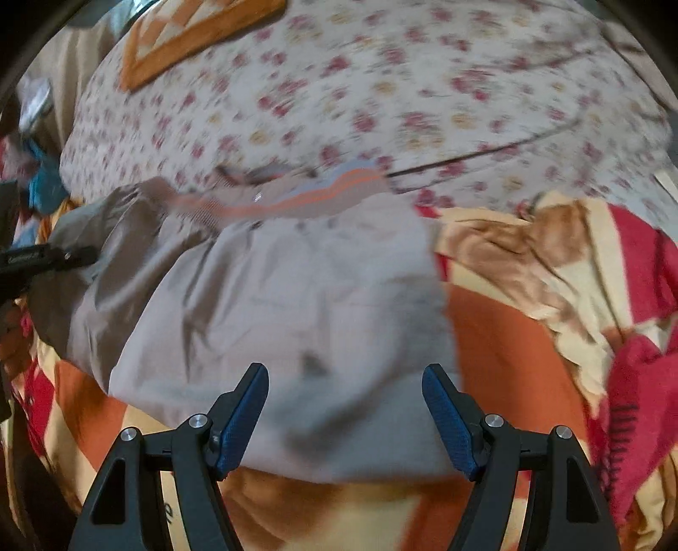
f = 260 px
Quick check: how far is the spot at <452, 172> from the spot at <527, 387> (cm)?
About 24.7 cm apart.
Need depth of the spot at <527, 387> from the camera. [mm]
Depth: 148 mm.
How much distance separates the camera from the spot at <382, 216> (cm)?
Maybe 22.3 cm.
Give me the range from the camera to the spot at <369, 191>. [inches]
That's 9.4 in.
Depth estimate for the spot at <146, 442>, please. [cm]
I'd estimate 5.9 cm.
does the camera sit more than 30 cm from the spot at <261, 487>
No.
